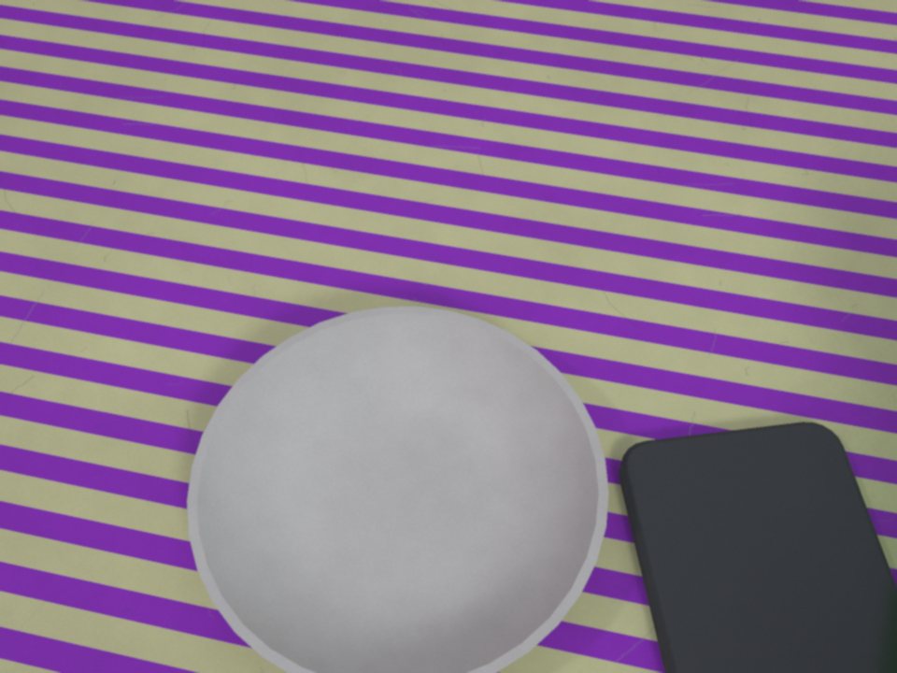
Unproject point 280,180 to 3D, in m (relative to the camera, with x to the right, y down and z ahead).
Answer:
(-0.068, -0.063, 0.392)

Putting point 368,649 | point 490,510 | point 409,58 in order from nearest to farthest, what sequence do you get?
point 368,649, point 490,510, point 409,58

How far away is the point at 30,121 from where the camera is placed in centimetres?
41.1

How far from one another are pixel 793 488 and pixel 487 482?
0.097 meters

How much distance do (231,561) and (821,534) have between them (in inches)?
7.10

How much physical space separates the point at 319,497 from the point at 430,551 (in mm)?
40

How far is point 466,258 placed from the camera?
0.369m

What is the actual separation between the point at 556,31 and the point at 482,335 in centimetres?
18.1

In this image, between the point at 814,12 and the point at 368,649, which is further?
the point at 814,12

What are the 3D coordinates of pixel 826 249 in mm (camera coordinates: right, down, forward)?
(144, -33, 369)

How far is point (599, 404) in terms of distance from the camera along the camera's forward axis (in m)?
0.335

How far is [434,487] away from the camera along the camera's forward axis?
0.315m

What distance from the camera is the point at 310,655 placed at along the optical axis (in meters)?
0.273

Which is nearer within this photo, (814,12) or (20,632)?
(20,632)

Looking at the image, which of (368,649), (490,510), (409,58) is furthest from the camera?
(409,58)

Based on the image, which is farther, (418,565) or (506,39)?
(506,39)

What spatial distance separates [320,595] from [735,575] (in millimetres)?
126

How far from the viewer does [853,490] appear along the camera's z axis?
30.8 centimetres

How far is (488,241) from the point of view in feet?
1.226

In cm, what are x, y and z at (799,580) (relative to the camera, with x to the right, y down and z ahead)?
(10.6, 7.4, 29.3)

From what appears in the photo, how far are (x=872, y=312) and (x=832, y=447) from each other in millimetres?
65

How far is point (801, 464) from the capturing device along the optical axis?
0.313 m

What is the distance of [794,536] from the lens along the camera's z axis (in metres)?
0.300
